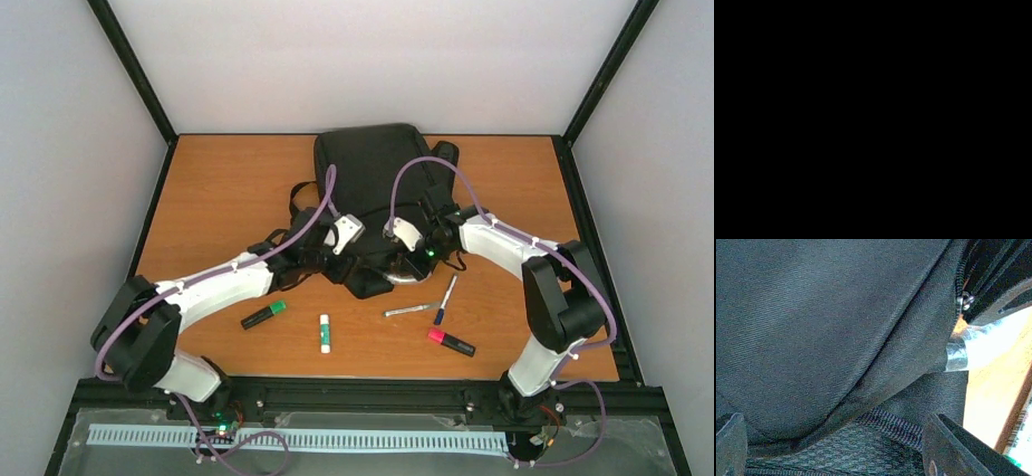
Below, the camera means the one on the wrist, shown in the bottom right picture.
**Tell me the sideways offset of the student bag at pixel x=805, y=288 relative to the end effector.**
0.013 m left, more or less.

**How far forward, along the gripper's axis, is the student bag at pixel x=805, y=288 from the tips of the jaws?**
Estimated 0.053 m.

